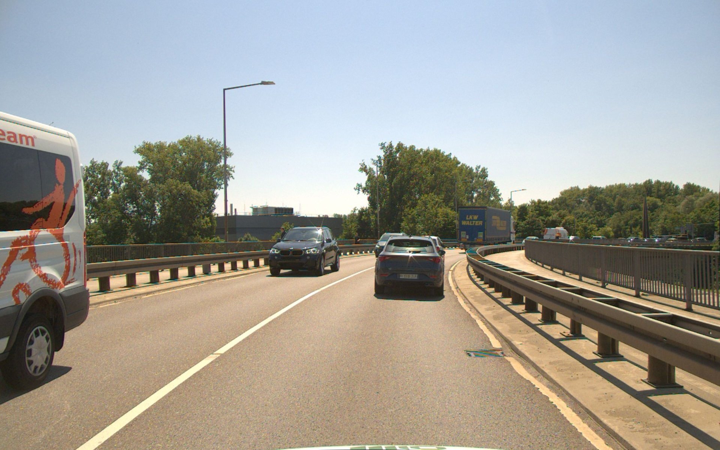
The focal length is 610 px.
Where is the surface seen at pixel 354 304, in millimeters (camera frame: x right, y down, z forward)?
(-244, 1709, 13014)

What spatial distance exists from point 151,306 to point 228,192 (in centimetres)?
1865

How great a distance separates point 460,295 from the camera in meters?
15.3

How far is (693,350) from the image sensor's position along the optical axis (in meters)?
4.51

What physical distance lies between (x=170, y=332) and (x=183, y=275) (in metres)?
11.5

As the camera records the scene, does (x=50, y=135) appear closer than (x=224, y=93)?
Yes

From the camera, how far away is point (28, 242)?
5.42 meters

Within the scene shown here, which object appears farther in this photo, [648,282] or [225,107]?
[225,107]

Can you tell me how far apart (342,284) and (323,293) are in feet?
9.69

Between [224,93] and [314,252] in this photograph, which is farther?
[224,93]

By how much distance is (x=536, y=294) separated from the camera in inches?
364

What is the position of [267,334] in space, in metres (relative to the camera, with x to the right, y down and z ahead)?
(-1.45, 1.59, 8.96)

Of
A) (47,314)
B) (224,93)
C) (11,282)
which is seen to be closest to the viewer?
(11,282)

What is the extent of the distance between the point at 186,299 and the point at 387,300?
15.1 feet

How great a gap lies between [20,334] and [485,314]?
25.5ft

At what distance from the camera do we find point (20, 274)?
5.36 m

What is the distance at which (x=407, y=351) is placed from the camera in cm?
780

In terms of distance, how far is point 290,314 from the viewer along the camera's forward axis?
11.2 m

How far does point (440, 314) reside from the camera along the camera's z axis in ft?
38.7

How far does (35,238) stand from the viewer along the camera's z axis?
5599 millimetres

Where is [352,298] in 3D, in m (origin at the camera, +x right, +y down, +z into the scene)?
(-0.32, 1.74, 14.27)

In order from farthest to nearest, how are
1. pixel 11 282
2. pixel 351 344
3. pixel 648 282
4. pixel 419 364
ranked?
pixel 648 282 > pixel 351 344 > pixel 419 364 > pixel 11 282

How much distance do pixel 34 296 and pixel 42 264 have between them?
0.96 ft
